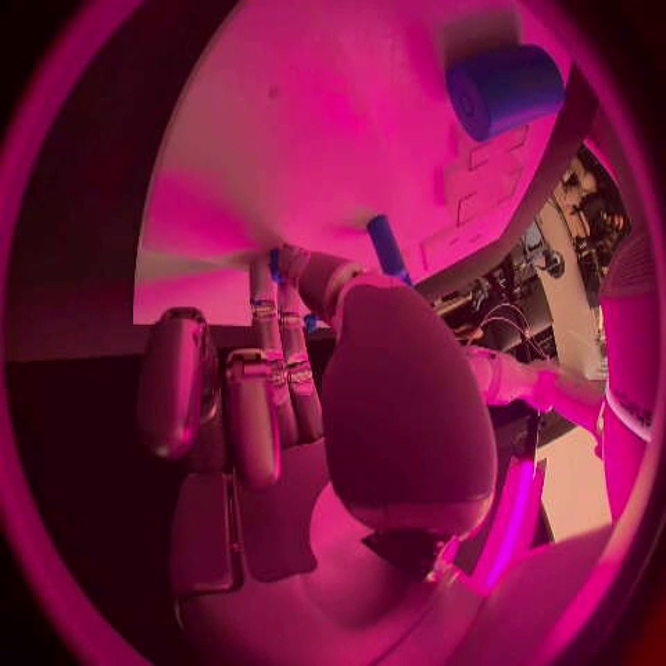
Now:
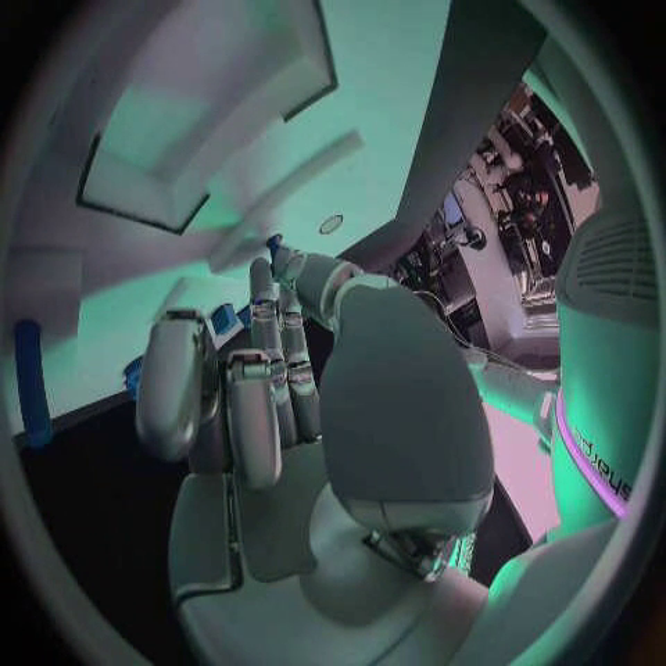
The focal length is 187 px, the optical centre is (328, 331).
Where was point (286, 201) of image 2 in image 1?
[470, 222]
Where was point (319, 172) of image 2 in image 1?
[485, 212]
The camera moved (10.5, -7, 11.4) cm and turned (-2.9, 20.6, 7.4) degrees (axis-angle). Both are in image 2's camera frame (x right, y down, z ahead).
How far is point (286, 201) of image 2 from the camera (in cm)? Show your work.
In image 1: (470, 222)
Lens distortion: too large to triangulate
Estimated depth ≈ 9.3 cm
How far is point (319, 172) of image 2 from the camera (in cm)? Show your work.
In image 1: (485, 212)
Lens distortion: too large to triangulate
Estimated depth ≈ 8.7 cm
